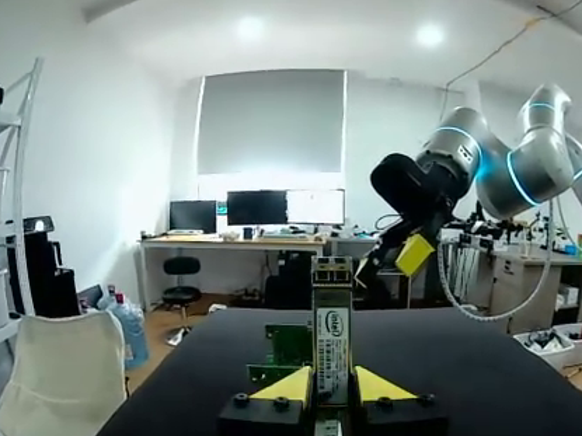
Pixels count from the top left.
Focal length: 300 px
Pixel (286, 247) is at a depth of 241 cm.
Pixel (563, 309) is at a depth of 143 cm.
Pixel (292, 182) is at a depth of 309 cm.
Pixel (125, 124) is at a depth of 241 cm.
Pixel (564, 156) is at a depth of 30 cm.
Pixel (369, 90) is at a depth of 298 cm.
